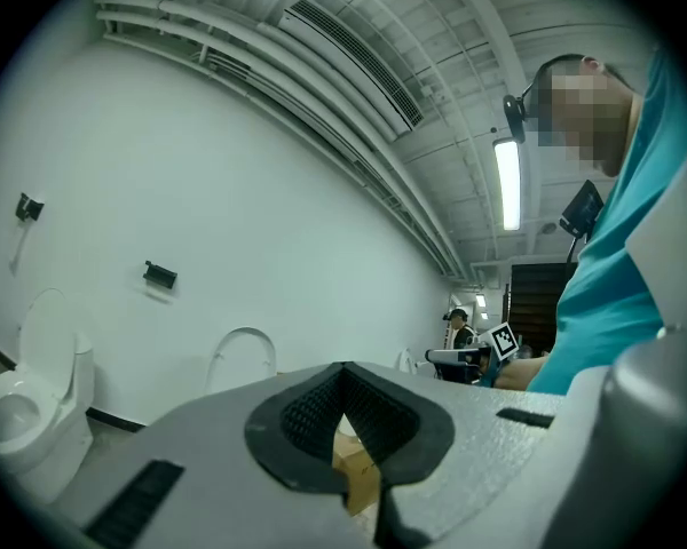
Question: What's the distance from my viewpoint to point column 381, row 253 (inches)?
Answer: 76.4 inches.

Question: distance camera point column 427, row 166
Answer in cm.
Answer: 164.8 centimetres.

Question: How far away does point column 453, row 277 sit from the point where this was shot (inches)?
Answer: 125.3 inches.

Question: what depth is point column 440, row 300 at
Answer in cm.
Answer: 320.3 centimetres.

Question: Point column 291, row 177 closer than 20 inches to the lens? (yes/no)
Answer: No.

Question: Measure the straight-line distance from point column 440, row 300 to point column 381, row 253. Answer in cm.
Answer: 210.0 centimetres.

